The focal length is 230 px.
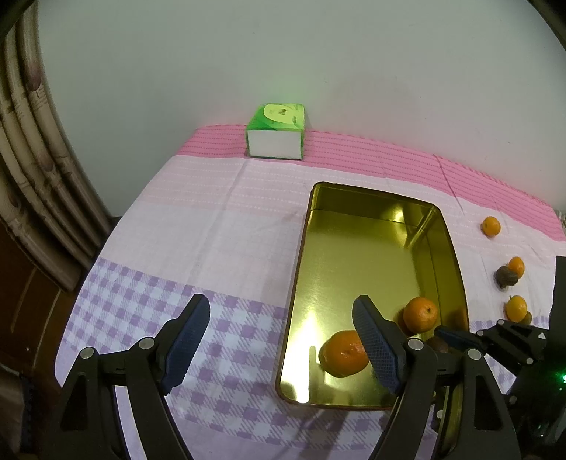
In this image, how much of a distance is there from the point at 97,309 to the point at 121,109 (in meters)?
0.567

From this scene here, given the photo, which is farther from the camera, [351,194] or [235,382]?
[351,194]

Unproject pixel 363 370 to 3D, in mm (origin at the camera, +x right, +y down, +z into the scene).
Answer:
(76, 132, 174)

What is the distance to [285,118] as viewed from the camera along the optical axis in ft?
1.195

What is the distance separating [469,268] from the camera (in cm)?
24.2

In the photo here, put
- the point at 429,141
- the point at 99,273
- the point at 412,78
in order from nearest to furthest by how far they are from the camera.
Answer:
1. the point at 99,273
2. the point at 412,78
3. the point at 429,141

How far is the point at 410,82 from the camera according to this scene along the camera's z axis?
0.332 meters

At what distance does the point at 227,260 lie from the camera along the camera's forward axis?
25.2 cm

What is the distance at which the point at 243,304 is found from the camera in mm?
218

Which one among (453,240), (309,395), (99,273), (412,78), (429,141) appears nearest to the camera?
(309,395)

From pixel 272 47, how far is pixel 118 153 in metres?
0.594

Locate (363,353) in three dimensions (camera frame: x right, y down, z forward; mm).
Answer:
(66, 101, 158)

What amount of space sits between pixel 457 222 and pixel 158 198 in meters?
0.492

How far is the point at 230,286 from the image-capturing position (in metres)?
0.231

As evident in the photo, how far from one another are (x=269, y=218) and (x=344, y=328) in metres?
0.165

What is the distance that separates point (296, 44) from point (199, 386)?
21.10 inches

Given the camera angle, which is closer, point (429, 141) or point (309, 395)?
point (309, 395)

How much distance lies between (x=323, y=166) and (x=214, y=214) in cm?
20.1

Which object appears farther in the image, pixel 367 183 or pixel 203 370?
pixel 367 183

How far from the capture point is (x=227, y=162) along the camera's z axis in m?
0.381

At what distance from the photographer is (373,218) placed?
296 mm

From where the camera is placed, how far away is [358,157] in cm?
40.0

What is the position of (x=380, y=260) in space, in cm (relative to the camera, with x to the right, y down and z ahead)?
(11.7, 3.6, 25.4)
